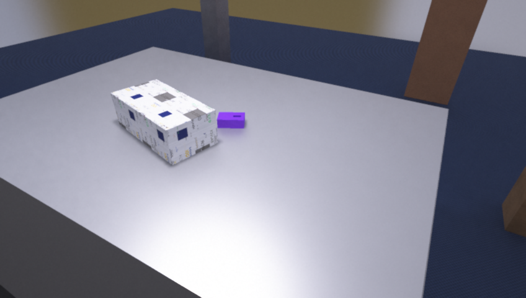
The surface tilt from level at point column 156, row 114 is 0 deg.
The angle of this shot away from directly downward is 56 deg.
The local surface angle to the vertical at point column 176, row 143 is 0 deg.
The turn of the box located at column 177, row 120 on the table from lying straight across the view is 44 deg.
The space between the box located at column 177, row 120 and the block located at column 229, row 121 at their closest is 4.2 centimetres.
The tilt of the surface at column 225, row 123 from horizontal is 90 deg.
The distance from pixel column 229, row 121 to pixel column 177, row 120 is 16.2 centimetres.
